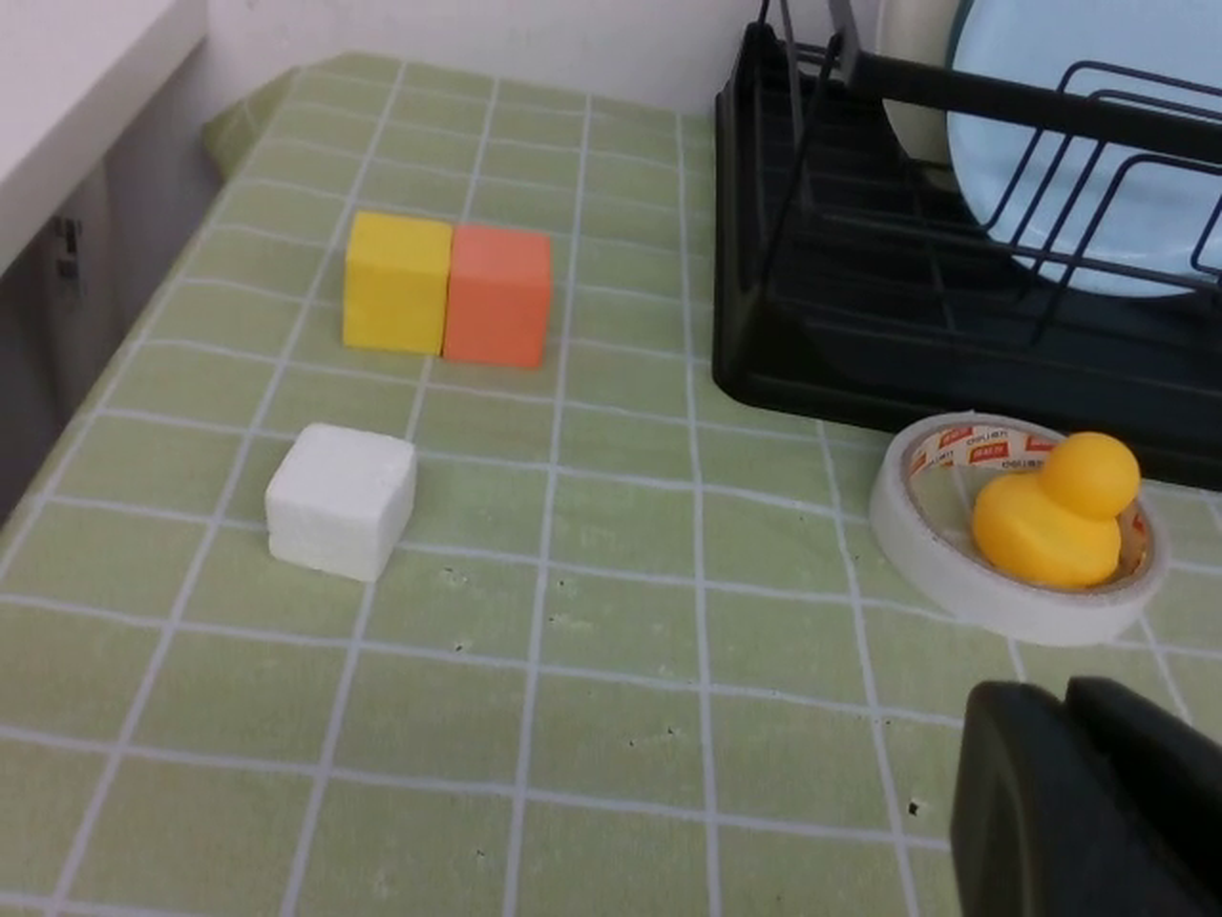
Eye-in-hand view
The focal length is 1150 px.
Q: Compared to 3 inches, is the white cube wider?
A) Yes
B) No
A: B
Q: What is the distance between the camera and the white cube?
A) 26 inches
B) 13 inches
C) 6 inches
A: B
